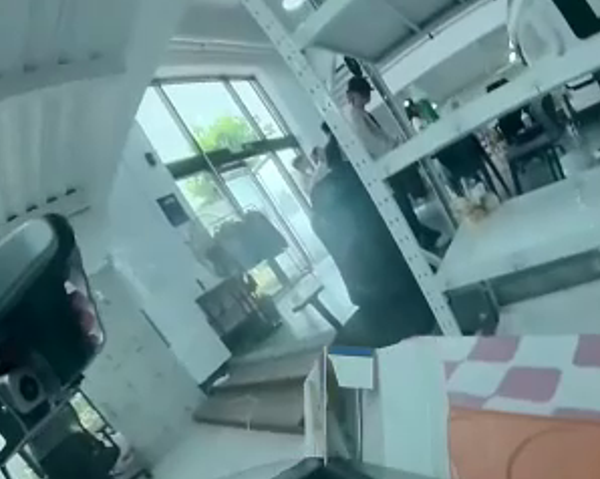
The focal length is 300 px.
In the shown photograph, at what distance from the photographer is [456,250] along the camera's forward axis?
3.058 ft

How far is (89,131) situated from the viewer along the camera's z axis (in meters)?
2.563

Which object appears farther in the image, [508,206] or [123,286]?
[123,286]

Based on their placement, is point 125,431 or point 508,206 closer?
point 508,206

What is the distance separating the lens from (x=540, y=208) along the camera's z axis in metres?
0.845

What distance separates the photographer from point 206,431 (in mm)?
2386

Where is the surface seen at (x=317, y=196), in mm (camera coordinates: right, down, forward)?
(89, -233, 1652)

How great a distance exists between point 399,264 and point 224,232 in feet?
10.541

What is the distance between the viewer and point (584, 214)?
62.7 centimetres

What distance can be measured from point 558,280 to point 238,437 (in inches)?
91.77

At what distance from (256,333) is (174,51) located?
454.6 cm

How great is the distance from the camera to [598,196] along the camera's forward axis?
0.661 metres

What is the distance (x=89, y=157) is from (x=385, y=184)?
3.155 metres

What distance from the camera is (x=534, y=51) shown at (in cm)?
60.7

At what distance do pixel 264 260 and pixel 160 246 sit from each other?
1.494m

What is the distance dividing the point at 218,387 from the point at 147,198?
2518mm

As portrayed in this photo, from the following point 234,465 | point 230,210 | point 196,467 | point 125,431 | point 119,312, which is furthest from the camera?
point 230,210

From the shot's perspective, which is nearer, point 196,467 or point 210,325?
point 196,467

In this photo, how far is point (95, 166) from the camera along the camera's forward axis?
2918 mm

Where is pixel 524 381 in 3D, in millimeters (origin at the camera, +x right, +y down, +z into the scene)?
(306, 182, 318)

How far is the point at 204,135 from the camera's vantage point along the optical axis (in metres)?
4.844

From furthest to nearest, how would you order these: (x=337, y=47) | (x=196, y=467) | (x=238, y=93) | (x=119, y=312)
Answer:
(x=238, y=93), (x=119, y=312), (x=196, y=467), (x=337, y=47)

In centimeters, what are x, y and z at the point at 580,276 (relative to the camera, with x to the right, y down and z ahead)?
(133.7, 11.3, 110.9)
